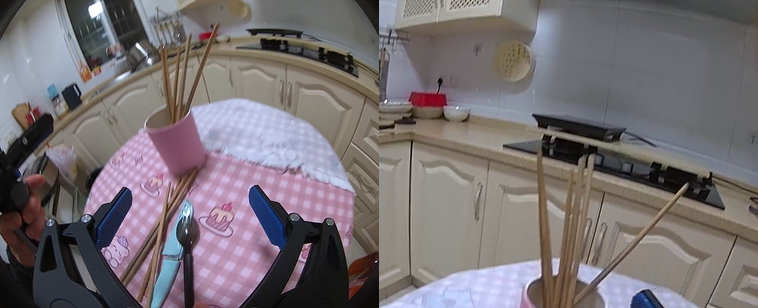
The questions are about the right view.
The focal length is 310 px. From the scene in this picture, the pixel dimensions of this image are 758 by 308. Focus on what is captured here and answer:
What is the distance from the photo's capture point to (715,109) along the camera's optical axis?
1.256 meters

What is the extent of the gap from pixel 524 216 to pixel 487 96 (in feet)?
3.060

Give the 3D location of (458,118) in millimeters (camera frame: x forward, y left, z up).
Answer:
(1670, 609, 215)

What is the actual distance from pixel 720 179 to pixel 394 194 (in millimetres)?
1395

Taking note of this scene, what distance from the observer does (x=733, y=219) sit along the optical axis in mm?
754

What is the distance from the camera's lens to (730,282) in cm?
74.9

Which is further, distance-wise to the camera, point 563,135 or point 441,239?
point 441,239

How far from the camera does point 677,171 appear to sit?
1.035m

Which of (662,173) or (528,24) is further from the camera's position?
(528,24)

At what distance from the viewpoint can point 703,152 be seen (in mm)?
1297

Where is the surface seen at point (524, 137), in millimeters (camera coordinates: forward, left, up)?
(1358, 194, 74)

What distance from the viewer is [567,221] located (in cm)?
30.4

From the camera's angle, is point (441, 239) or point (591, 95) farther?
point (591, 95)

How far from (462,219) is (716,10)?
139.9cm

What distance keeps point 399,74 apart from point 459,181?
1.017 m

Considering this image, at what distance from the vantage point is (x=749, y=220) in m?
0.788

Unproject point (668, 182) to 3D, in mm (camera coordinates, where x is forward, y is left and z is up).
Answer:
(992, -334, -85)

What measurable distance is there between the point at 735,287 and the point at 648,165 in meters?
0.540

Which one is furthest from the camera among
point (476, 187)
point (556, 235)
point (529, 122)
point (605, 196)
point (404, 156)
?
point (529, 122)

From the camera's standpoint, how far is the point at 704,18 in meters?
1.223

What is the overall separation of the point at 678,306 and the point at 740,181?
98.0 centimetres

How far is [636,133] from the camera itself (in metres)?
1.407

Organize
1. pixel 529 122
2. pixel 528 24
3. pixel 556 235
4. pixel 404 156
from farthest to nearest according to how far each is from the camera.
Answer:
1. pixel 529 122
2. pixel 528 24
3. pixel 404 156
4. pixel 556 235
